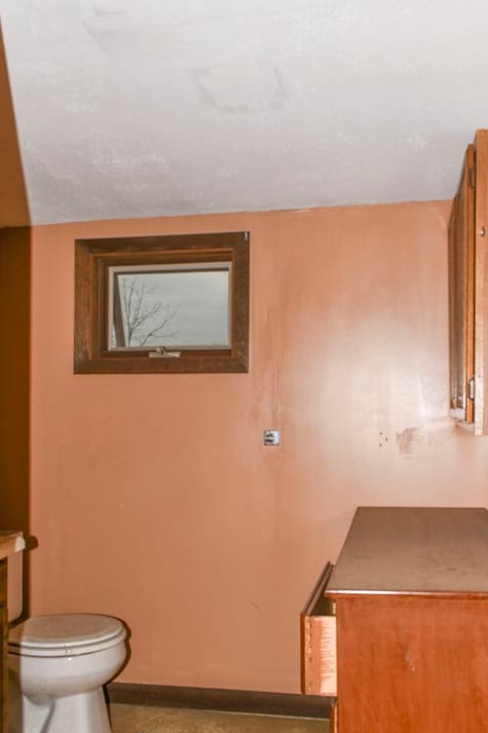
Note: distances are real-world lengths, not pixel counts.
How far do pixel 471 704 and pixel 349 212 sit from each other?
80.4 inches

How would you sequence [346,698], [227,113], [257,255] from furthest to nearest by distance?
[257,255], [227,113], [346,698]

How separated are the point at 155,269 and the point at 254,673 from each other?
1827 millimetres

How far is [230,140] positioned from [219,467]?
53.8 inches

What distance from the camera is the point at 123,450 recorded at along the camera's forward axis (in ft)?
10.3

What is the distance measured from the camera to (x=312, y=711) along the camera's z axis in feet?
9.46

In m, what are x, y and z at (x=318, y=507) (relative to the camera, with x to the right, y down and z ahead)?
(0.31, 0.59, 2.96)

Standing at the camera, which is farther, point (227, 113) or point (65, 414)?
point (65, 414)

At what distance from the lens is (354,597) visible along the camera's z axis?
1.56 meters

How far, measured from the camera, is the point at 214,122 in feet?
7.25

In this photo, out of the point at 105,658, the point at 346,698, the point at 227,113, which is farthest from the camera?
the point at 105,658

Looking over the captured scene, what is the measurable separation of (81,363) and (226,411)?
71cm

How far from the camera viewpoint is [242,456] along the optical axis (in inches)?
119

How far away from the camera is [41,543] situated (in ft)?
10.5

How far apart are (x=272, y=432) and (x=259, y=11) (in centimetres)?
175

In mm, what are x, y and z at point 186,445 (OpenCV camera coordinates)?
(-251, 346, 3085)

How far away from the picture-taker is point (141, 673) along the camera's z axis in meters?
3.07

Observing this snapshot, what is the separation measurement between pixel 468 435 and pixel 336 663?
1519 millimetres

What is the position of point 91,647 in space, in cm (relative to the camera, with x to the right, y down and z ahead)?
(-55, 102, 253)

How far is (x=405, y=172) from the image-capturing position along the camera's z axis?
2613 millimetres

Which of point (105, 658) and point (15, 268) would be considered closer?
point (105, 658)

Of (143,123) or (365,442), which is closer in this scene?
(143,123)

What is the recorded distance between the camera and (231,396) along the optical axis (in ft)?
10.0
